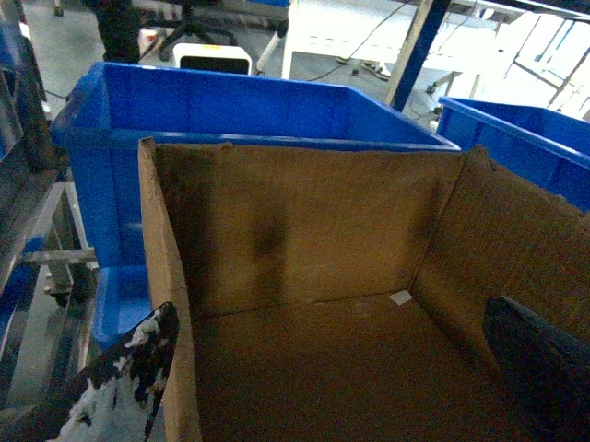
Q: Give the straight-line distance between the small white sticker and the tool tip. Use centimetres. Round it. Say it as you would aloud.
A: Thirty-nine centimetres
